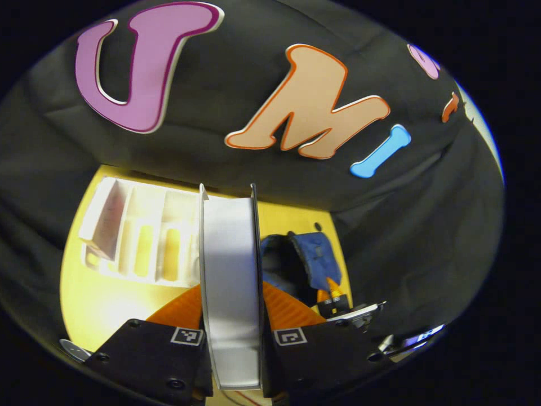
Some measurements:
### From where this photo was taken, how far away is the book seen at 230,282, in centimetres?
10 centimetres, roughly.

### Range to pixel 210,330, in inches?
3 inches or so.

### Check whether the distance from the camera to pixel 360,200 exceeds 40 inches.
no

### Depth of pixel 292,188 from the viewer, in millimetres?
620 millimetres, roughly.

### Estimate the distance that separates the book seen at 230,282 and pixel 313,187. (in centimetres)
The distance is about 57 centimetres.

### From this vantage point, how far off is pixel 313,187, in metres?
About 0.63 metres.

